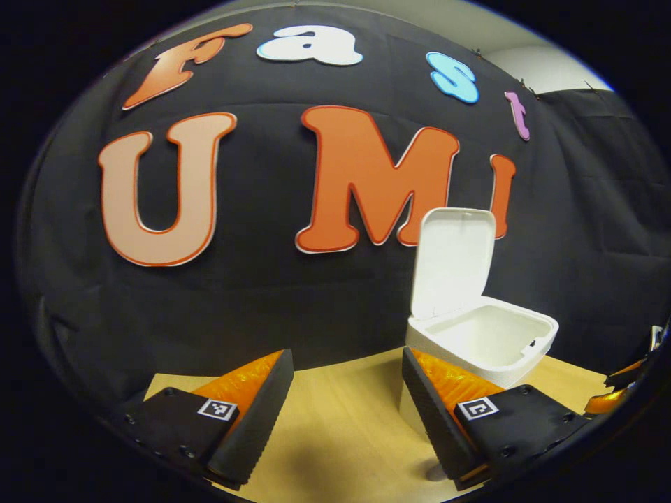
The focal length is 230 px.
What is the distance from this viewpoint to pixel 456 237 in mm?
319

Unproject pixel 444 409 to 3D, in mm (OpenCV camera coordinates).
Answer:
(47, 79, 66)

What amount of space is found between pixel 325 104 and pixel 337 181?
0.185m

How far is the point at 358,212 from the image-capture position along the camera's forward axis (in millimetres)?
424

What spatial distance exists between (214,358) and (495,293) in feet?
3.130

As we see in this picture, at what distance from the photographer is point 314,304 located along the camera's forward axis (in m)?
0.476

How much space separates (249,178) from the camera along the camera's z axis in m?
0.364

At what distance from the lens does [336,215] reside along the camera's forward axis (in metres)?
0.415

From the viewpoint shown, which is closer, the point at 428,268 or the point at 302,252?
the point at 428,268

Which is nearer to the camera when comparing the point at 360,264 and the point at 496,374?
the point at 496,374

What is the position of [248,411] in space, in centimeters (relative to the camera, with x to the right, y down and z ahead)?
(-4.0, 8.0, 7.0)

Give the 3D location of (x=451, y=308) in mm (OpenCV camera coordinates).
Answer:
(210, 118, 357)

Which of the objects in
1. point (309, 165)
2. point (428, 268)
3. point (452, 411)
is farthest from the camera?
point (309, 165)

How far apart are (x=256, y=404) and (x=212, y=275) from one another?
14.89 inches

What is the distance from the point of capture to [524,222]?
623mm

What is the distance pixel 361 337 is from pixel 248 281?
0.339 metres

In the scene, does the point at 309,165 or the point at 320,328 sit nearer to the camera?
the point at 309,165

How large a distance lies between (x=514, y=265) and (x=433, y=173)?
58.6cm

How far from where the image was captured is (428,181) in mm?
444

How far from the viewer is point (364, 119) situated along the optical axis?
36.4 cm

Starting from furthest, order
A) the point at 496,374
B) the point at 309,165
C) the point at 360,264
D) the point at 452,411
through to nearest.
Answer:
the point at 360,264
the point at 309,165
the point at 496,374
the point at 452,411

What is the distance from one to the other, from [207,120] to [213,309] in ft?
1.416

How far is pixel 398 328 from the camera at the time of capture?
58.6 centimetres
